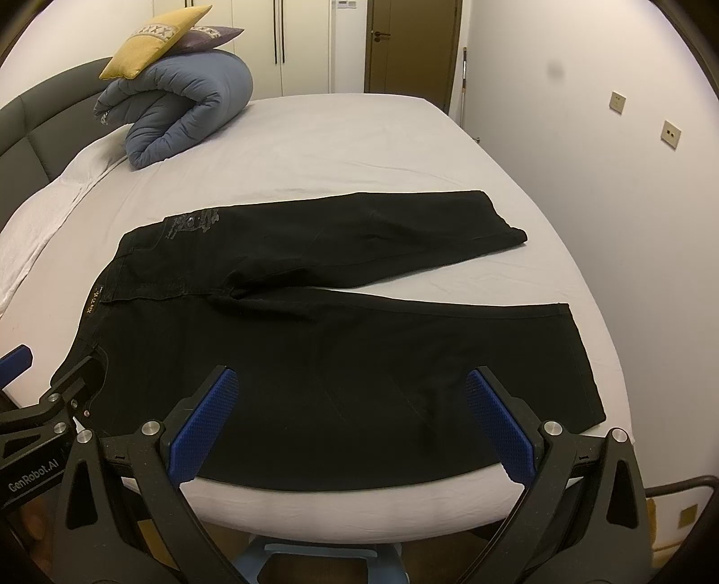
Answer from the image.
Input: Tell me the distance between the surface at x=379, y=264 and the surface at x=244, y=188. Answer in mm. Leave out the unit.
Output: 392
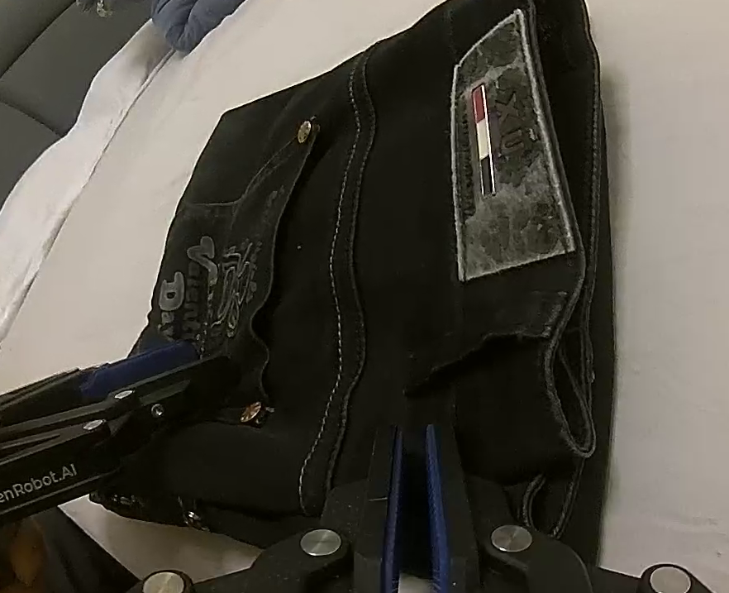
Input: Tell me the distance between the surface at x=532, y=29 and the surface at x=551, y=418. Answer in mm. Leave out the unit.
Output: 125
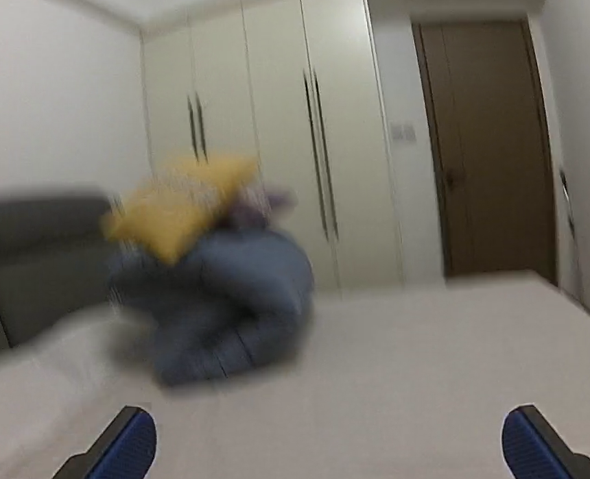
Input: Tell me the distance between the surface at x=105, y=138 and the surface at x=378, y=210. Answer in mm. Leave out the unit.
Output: 1979
